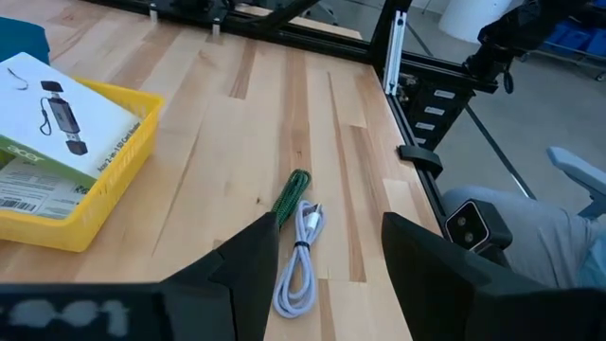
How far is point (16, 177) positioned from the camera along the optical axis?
236 millimetres

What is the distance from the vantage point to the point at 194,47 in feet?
1.62

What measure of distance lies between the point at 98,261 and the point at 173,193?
0.08 m

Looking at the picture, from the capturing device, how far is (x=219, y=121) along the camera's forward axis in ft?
1.23

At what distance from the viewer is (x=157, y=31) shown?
50.2 cm

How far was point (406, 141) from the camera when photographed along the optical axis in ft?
1.46

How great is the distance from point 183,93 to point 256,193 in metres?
0.19

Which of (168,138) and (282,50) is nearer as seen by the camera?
(168,138)

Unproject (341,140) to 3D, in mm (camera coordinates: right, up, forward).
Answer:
(48, 43, 407)

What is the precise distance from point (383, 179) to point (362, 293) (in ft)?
0.50

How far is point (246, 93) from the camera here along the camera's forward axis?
1.424ft

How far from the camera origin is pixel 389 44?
55.1cm

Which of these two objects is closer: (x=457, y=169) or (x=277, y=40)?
(x=277, y=40)

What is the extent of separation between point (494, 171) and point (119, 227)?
7.139 feet

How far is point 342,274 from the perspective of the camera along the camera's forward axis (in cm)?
26.6

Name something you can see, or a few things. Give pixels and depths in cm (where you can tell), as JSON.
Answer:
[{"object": "black frame rail", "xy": [434, 67], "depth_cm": 63.4}, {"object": "green-and-black cable", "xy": [288, 197]}, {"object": "white printed box", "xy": [52, 119], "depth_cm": 23.6}, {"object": "white cable", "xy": [302, 265]}]

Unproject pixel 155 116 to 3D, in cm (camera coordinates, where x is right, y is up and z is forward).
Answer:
(-14.0, 5.3, 28.5)

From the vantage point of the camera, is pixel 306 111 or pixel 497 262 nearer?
pixel 497 262
